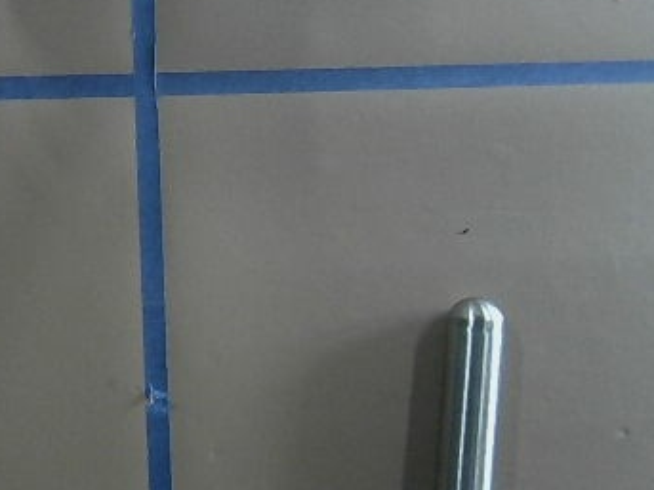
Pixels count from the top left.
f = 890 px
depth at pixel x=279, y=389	0.38 m
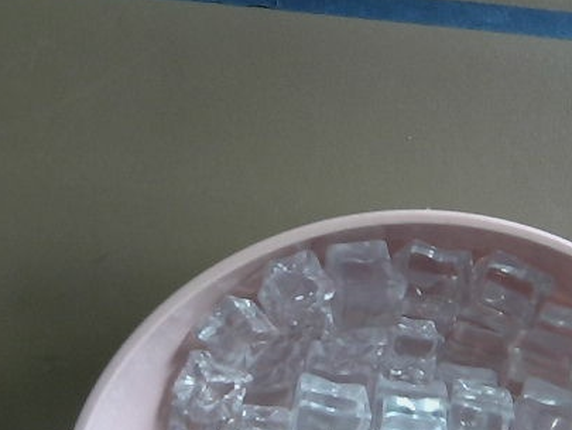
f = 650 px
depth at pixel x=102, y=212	0.28 m
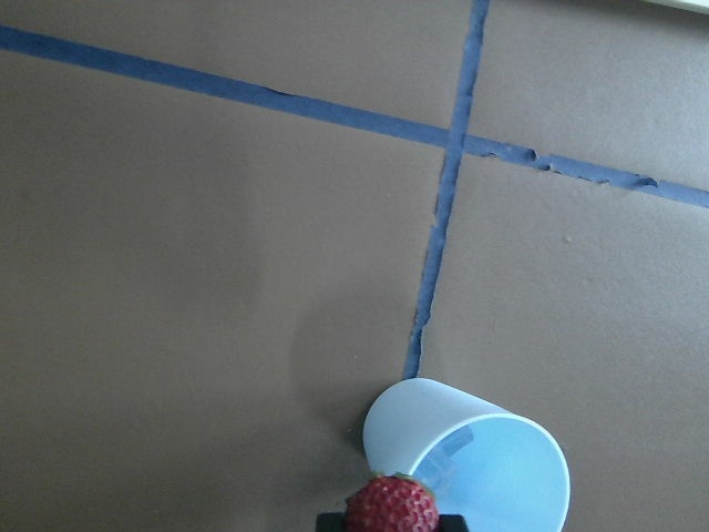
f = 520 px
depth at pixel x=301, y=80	0.25 m
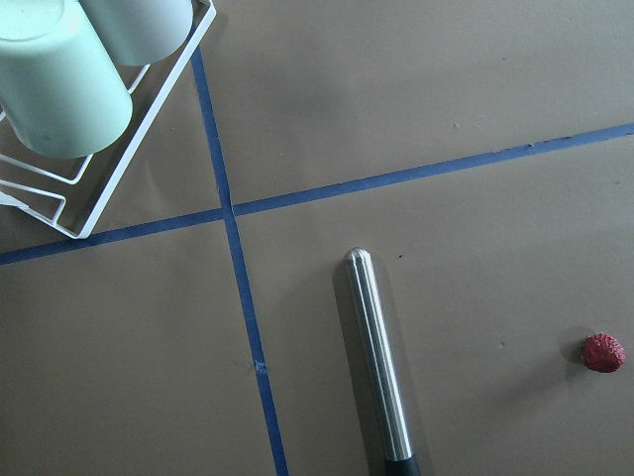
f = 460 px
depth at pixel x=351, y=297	0.39 m
